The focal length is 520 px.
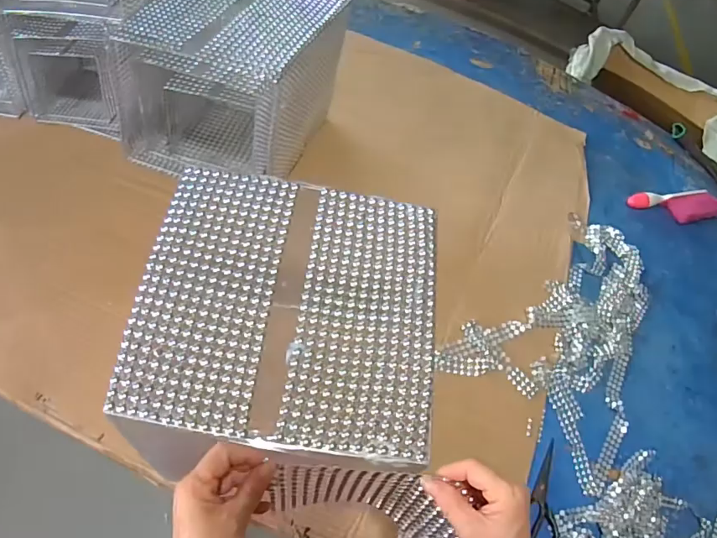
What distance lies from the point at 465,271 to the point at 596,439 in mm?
330

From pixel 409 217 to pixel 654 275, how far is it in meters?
0.65

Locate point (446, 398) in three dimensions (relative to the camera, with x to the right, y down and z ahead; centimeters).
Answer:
(12.0, 17.4, 67.7)

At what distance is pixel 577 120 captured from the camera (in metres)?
1.07

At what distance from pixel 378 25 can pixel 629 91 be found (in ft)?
2.77

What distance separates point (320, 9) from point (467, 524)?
0.66 meters

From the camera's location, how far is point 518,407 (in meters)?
0.69

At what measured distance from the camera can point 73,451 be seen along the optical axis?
1054mm

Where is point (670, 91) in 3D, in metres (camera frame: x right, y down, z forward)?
(0.994, -0.629, 1.398)

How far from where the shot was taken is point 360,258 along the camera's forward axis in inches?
18.26

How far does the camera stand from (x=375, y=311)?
1.429 ft

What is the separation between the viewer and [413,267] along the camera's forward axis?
465 mm

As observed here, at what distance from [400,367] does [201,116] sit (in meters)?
0.61

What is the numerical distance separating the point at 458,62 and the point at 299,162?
1.568 ft

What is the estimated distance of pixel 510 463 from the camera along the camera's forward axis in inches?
25.25

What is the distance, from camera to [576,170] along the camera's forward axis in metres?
0.97

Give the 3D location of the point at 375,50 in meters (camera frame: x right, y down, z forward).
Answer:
(0.034, -0.474, 1.042)

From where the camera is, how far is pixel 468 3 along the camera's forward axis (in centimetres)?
233.5
